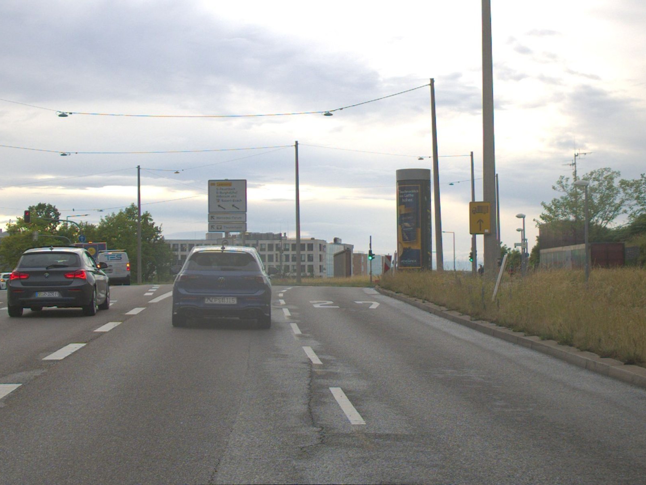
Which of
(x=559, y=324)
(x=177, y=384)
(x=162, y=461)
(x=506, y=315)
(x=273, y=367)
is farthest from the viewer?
(x=506, y=315)

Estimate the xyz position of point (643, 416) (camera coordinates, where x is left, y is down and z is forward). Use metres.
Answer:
(-2.69, 1.45, 11.65)

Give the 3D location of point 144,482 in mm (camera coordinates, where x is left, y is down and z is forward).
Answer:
(1065, 1421, 8226)

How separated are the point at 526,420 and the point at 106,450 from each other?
3.67 metres

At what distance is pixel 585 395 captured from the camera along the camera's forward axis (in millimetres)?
13266

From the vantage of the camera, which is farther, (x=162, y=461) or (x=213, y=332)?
(x=213, y=332)

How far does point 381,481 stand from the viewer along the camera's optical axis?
8401mm

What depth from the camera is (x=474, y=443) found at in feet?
32.1

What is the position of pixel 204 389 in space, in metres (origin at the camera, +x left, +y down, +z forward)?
(1.14, 1.39, 13.21)

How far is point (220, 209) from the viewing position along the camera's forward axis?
247ft

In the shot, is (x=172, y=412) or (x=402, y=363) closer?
(x=172, y=412)

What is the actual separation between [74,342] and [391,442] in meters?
9.87

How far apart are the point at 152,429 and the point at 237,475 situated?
2.31 m

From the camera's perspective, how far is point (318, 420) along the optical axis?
37.1 ft

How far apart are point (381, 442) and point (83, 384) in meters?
4.52

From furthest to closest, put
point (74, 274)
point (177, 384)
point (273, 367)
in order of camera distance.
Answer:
point (74, 274), point (273, 367), point (177, 384)

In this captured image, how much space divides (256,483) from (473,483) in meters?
1.30

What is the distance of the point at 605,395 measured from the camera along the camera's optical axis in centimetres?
1327

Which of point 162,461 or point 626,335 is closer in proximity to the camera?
point 162,461

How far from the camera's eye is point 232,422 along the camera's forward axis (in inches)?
427

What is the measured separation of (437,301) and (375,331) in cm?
954

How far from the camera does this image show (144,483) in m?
8.19

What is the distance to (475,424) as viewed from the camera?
35.8 feet
